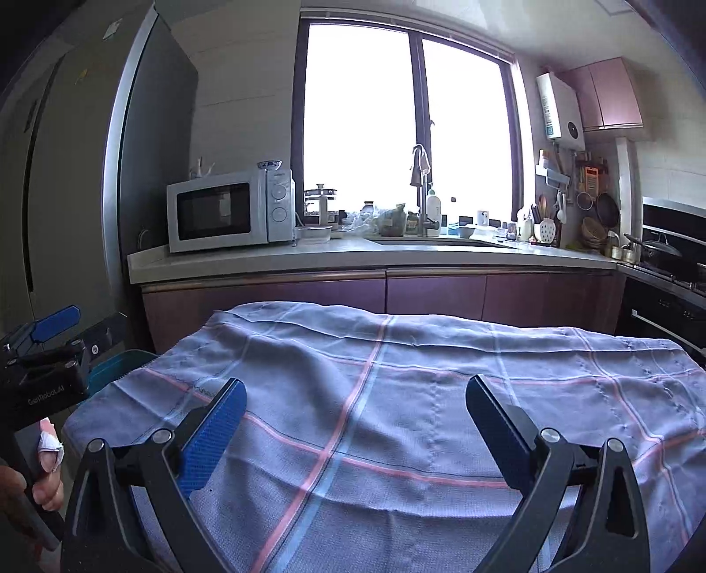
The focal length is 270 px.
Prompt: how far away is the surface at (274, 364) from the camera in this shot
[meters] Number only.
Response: 0.316

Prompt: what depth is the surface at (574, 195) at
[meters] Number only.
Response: 1.328

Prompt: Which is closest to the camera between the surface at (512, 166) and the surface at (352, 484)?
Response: surface at (352, 484)

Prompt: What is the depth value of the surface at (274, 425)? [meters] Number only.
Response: 0.220

